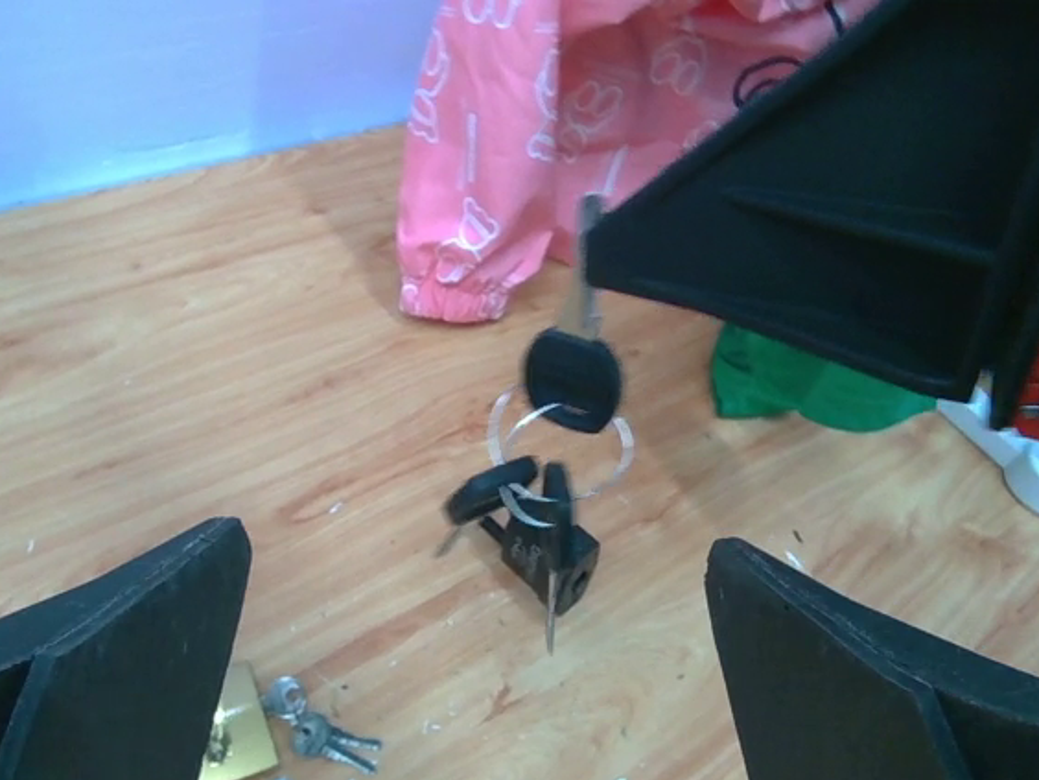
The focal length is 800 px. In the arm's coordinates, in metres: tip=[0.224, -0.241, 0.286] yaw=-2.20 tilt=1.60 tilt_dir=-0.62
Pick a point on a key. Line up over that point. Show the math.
Key: at (572, 373)
Going straight down, the gripper lands: below the picture
Offset right in the picture: about 0.023 m
Offset up in the picture: about 0.060 m
Picture right, in the arm's axes = (cos(yaw), sin(yaw)) = (cos(-2.20), sin(-2.20)) = (-0.589, -0.808)
Picture up, in the arm's axes = (-sin(yaw), cos(yaw)) = (0.808, -0.589)
Move = offset right * picture right + offset up * picture up = 0.023 * (-0.589, -0.808) + 0.060 * (0.808, -0.589) = (0.035, -0.054) m
New position = tip + move = (0.224, -0.241) + (0.035, -0.054) = (0.259, -0.295) m
Length of the move = sqrt(0.035^2 + (-0.054)^2) = 0.064 m
Lined up already (within 0.02 m)? 0.064 >= 0.02, so no
